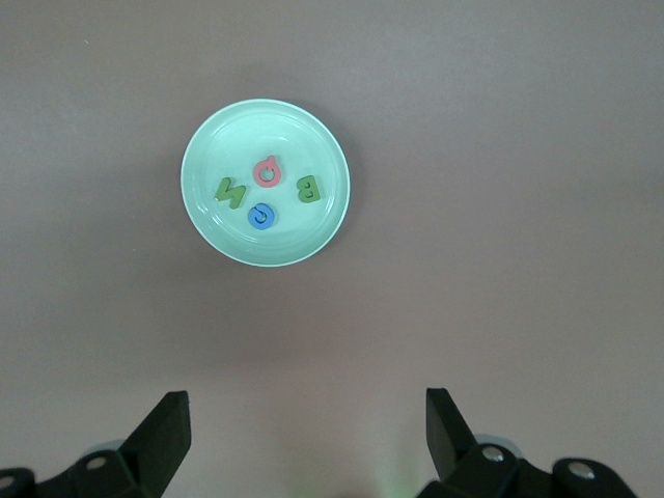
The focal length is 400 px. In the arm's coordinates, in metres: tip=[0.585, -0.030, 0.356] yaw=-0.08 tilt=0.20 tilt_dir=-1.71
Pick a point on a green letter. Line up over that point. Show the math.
Green letter: pixel (307, 187)
Where the gripper would land: (325, 210)
Error right in the image: about -0.021 m
Error up in the image: about 0.029 m
Image right, in the arm's axes = (cos(yaw), sin(yaw)) = (cos(-0.08), sin(-0.08)) = (0.997, -0.080)
Image up, in the arm's axes = (-sin(yaw), cos(yaw)) = (0.080, 0.997)
Move = error right * image right + error up * image up = -0.021 * (0.997, -0.080) + 0.029 * (0.080, 0.997) = (-0.019, 0.031) m
Goal = tip + move = (0.585, -0.030) + (-0.019, 0.031) = (0.566, 0.001) m
Length of the move = sqrt((-0.019)^2 + 0.031^2) = 0.036 m
Lined up before the move (within 0.02 m)? 0.036 >= 0.02, so no
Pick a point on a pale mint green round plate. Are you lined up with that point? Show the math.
Pale mint green round plate: pixel (236, 147)
Where the gripper would land: (325, 210)
Error right in the image: about -0.104 m
Error up in the image: about 0.077 m
Image right, in the arm's axes = (cos(yaw), sin(yaw)) = (cos(-0.08), sin(-0.08)) = (0.997, -0.080)
Image up, in the arm's axes = (-sin(yaw), cos(yaw)) = (0.080, 0.997)
Move = error right * image right + error up * image up = -0.104 * (0.997, -0.080) + 0.077 * (0.080, 0.997) = (-0.098, 0.085) m
Goal = tip + move = (0.585, -0.030) + (-0.098, 0.085) = (0.487, 0.055) m
Length of the move = sqrt((-0.098)^2 + 0.085^2) = 0.130 m
Lined up (within 0.02 m)? 0.130 >= 0.02, so no
